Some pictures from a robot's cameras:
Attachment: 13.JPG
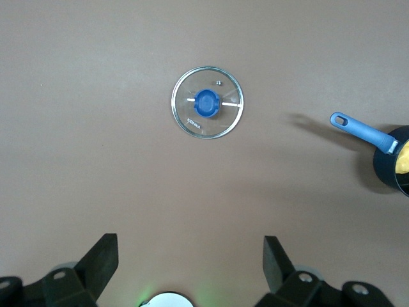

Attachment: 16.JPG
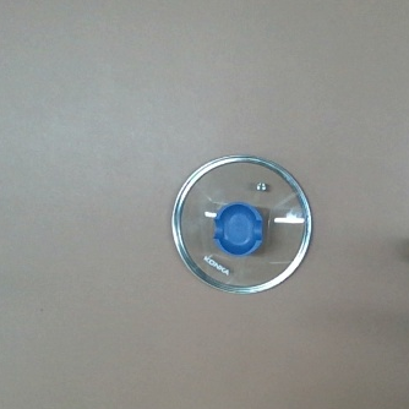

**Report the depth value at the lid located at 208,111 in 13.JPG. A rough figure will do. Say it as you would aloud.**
five hundred forty-five millimetres

